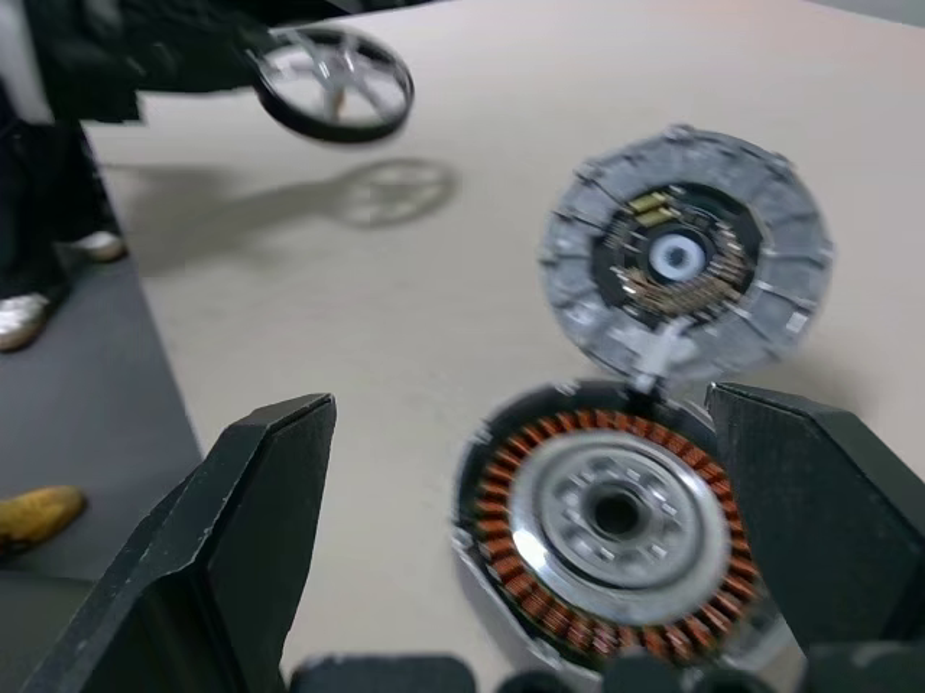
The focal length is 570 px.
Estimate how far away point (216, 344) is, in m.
0.240
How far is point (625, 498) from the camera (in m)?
0.161
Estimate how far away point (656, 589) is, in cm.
14.4
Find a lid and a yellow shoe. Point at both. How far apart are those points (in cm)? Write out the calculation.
Lid: at (685, 253), depth ≈ 19.2 cm
Yellow shoe: at (33, 516), depth ≈ 93.0 cm
Difference across the image ≈ 83.7 cm
Depth difference = 93.0 - 19.2 = 73.8 cm
Straight-line distance = √(difference across the image² + depth difference²) = √(83.7² + 73.8²) = 111.6 cm
